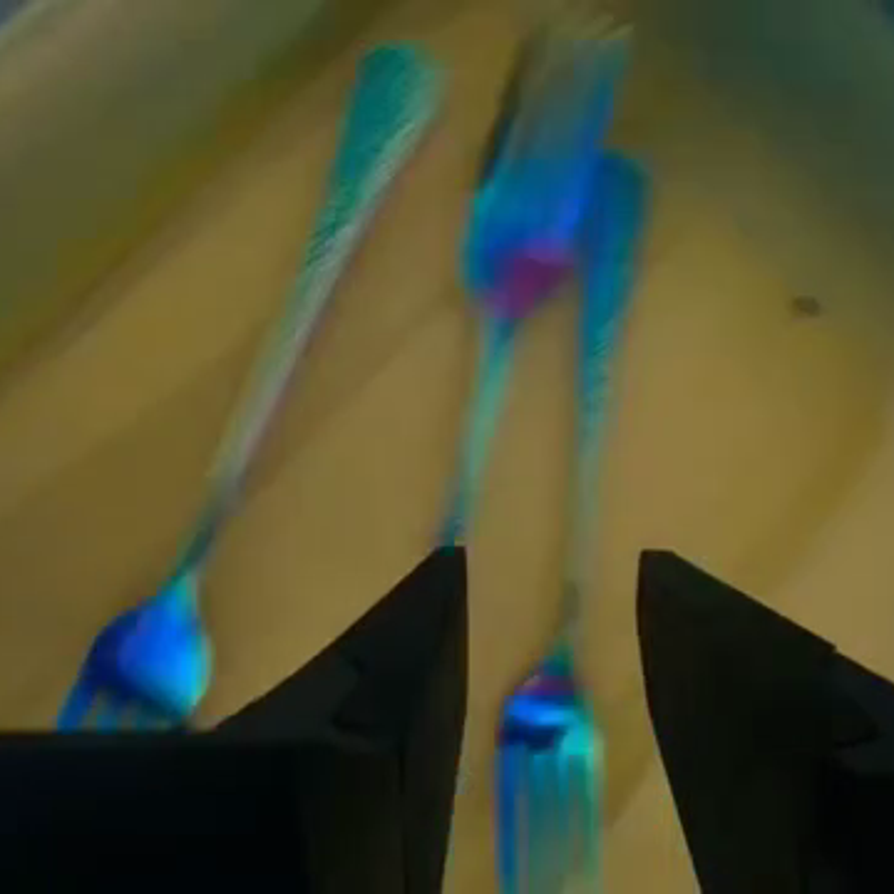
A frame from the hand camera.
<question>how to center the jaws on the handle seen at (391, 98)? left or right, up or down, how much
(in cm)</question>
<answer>left: 3.6 centimetres; up: 7.0 centimetres</answer>
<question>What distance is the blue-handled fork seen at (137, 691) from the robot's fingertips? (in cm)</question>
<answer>about 10.6 centimetres</answer>
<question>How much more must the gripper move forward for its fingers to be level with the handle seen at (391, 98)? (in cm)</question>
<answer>about 10.8 centimetres</answer>
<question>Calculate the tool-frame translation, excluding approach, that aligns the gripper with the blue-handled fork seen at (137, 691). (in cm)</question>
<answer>left: 8.5 centimetres; down: 4.7 centimetres</answer>
